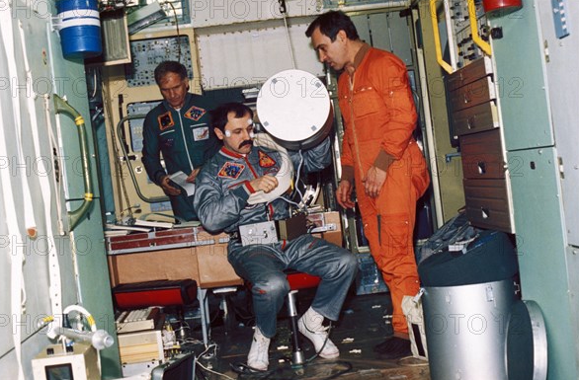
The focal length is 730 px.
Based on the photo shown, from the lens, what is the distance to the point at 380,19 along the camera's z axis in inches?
227

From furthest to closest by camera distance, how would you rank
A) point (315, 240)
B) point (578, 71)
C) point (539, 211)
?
point (315, 240)
point (539, 211)
point (578, 71)

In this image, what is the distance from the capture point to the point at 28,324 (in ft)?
7.88

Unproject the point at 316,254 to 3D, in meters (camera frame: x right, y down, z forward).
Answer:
(0.16, 0.37, 4.20)

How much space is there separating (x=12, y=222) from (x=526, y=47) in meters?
1.99

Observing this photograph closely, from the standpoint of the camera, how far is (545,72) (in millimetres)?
2708

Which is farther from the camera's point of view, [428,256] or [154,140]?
[154,140]

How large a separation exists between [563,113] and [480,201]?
3.26ft

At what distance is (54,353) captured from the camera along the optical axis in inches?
90.3

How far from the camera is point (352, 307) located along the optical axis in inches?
217

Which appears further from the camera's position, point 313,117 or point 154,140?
point 154,140

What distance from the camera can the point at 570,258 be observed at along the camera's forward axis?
2682mm

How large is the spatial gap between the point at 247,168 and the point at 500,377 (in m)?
1.92

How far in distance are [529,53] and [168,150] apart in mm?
3342

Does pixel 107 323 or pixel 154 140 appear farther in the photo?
pixel 154 140

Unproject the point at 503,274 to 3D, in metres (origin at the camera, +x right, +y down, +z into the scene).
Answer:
(0.95, 0.38, 3.23)

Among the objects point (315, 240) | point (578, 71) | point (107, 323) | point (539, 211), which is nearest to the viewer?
point (578, 71)

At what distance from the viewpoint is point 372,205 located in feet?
13.9

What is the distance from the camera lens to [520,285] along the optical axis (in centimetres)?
330

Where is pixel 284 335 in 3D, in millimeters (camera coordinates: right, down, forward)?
(-37, 976, 4874)

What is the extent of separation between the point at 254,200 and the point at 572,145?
2.09 m

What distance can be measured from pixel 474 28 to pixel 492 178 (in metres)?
0.69

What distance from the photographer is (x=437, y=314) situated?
3.25m
